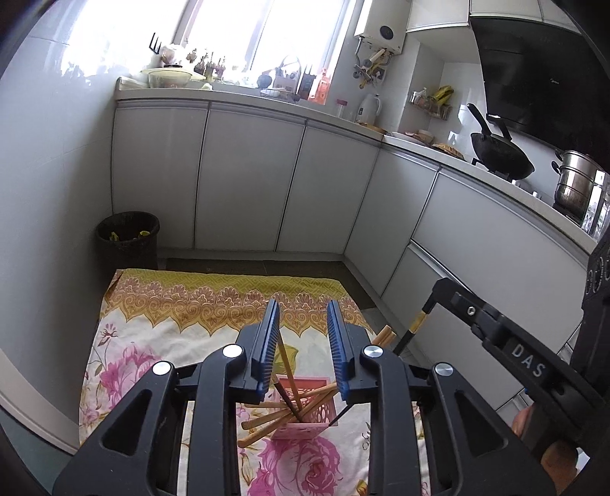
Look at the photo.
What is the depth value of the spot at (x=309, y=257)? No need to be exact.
Relative to the camera, the spot at (x=309, y=257) sits at a depth of 130cm.
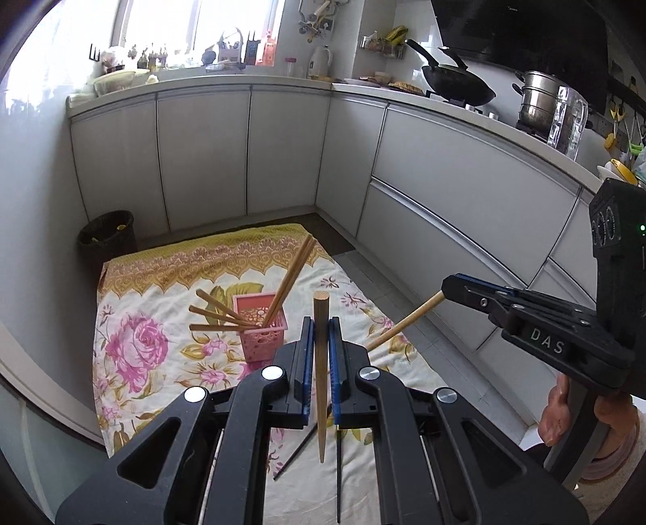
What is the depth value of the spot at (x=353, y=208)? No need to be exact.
Relative to the camera, the spot at (x=353, y=208) sits at a depth of 114cm.
